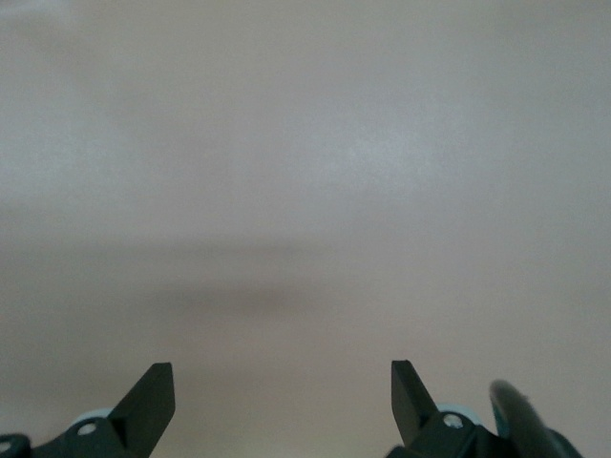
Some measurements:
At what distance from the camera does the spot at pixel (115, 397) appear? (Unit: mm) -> Its depth is about 683 mm.
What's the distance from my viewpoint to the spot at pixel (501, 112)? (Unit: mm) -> It's about 606 mm away.
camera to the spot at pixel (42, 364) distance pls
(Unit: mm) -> The camera is 679 mm from the spot at pixel (42, 364).
